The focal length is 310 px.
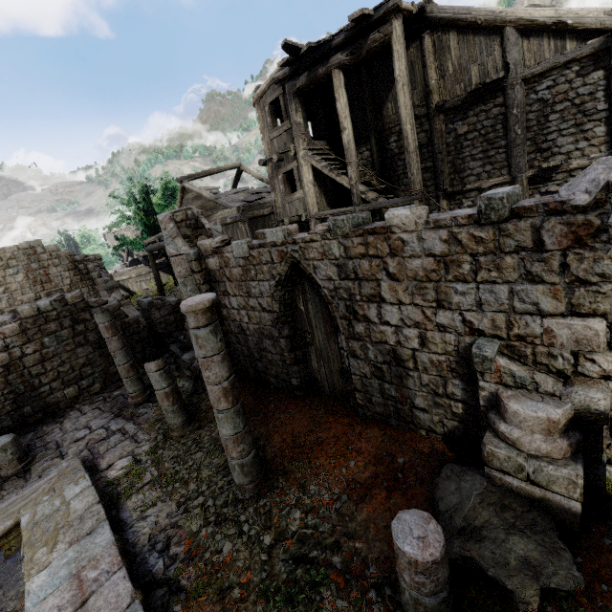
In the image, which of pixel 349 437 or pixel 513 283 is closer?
pixel 513 283

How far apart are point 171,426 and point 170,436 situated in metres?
0.30

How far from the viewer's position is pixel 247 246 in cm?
758

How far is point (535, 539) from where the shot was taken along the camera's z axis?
373 cm

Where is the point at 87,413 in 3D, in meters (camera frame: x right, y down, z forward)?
(-7.74, 3.81, 10.84)

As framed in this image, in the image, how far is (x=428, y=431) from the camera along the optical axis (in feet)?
18.9

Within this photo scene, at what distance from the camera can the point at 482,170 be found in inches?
425

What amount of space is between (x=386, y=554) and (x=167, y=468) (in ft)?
17.5

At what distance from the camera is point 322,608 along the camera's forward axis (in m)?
3.80

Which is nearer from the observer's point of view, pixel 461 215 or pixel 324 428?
pixel 461 215

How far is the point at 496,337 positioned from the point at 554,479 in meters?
1.81

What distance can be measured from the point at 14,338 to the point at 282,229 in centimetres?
1065

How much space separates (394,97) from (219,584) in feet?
49.1

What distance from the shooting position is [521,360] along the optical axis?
428cm

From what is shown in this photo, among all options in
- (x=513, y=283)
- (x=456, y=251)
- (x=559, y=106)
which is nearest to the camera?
(x=513, y=283)

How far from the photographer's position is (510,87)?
952 centimetres

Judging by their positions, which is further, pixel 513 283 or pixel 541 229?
pixel 513 283

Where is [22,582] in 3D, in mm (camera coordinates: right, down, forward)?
(-5092, 4972, 5496)

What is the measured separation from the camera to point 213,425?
27.1 feet

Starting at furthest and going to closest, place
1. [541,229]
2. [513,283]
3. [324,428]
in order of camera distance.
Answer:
[324,428], [513,283], [541,229]

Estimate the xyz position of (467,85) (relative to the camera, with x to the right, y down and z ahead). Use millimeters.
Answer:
(5434, -7434, 10320)

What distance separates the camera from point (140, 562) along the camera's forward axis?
509cm

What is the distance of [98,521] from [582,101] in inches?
616
